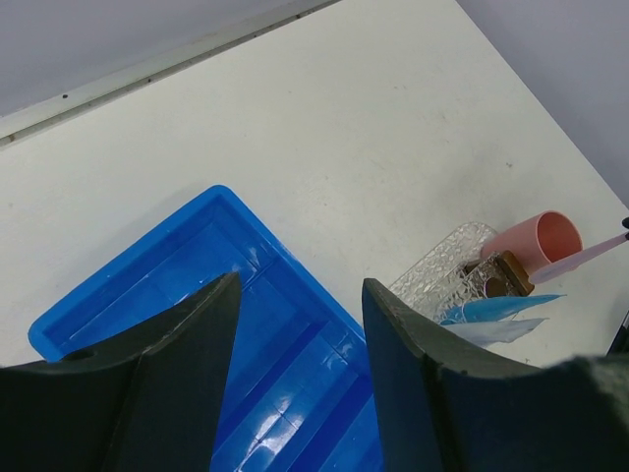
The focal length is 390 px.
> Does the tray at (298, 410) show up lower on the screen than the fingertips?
Yes.
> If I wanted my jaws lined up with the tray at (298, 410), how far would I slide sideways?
Looks like 1.1cm left.
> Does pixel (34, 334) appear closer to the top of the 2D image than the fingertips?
No.
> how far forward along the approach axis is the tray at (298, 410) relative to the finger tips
About 3.8cm along the axis.
